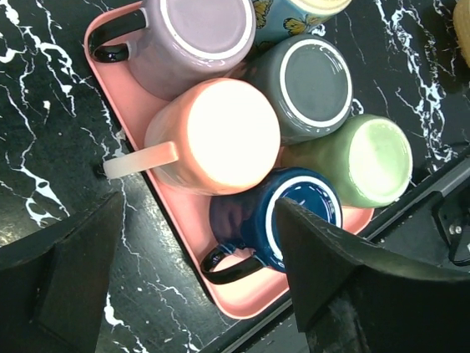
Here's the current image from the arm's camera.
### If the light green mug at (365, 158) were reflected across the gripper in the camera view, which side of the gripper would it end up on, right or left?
left

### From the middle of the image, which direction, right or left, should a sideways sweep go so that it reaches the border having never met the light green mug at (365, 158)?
left

